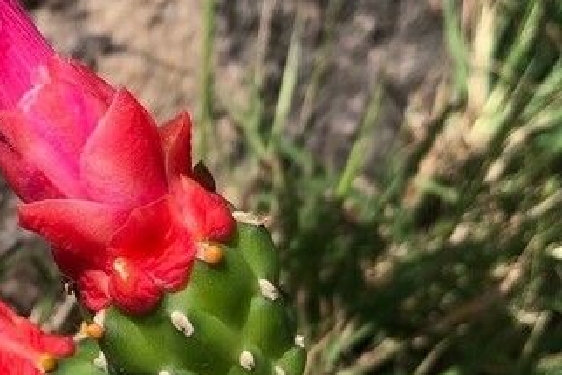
Estimate the real-world distance between the red flower petal at (124,156) and the pink cactus flower at (65,138).

0.9 cm

The green cactus segment at (213,344) — depth?
1) 31.5 cm
2) 16.6 cm
3) 8.8 cm

1

What's the depth of the red flower petal at (124,156) in this frame?
1) 16.2 cm
2) 60.9 cm
3) 31.4 cm
4) 118.1 cm

3

